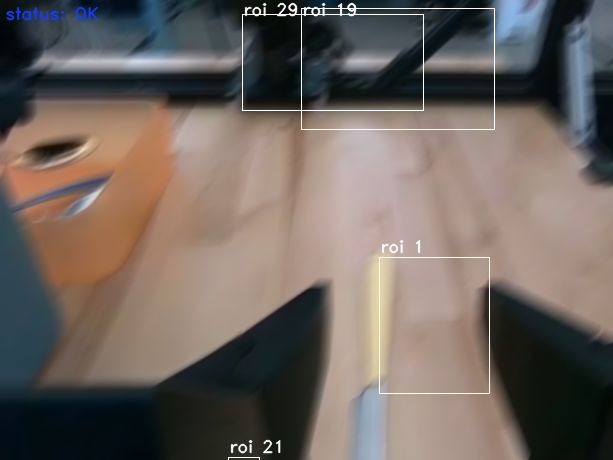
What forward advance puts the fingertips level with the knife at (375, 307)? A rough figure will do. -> 162 millimetres
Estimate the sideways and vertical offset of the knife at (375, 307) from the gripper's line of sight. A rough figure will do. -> Left by 5 millimetres, down by 93 millimetres
